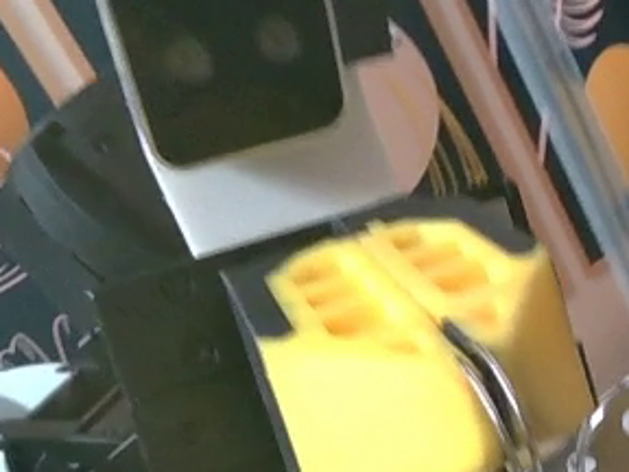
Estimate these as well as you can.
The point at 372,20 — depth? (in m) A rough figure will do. 0.20 m
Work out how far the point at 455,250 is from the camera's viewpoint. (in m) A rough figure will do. 0.15 m
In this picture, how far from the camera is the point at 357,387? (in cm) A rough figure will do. 12 cm
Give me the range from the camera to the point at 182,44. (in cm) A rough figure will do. 18 cm
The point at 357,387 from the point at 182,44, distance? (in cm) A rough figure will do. 8 cm
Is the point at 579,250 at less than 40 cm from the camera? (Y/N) N
